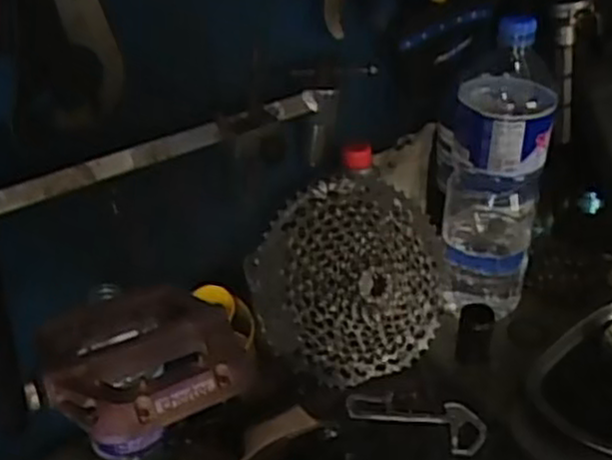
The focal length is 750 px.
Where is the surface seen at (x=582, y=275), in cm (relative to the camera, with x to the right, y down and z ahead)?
(30.9, 5.1, 84.0)

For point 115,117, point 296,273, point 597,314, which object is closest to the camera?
point 115,117

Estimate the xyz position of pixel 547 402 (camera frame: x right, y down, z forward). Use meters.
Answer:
(0.221, 0.157, 0.686)

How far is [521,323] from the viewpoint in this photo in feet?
2.574

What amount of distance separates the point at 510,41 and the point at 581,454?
0.357 m

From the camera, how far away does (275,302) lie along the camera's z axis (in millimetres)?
688

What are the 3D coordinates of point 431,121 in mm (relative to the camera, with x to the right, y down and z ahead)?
(138, -119, 826)

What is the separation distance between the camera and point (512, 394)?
2.304ft

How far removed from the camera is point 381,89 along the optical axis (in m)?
0.728

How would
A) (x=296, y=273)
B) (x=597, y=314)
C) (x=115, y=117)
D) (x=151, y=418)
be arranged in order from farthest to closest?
(x=597, y=314) → (x=296, y=273) → (x=115, y=117) → (x=151, y=418)

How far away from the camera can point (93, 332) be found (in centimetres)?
40.3

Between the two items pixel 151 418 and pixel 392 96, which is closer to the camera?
pixel 151 418

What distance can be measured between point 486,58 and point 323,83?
149 mm

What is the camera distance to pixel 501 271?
0.817 m

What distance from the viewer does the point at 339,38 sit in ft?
2.334

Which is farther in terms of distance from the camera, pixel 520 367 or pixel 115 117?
pixel 520 367

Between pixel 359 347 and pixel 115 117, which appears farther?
pixel 359 347

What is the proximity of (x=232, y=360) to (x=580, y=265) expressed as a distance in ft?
1.949

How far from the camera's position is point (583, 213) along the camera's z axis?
876 millimetres

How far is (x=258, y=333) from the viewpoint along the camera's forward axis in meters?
0.691

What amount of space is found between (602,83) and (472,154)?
27.7 centimetres

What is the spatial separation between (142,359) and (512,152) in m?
0.420

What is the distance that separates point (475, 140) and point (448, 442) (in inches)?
10.57
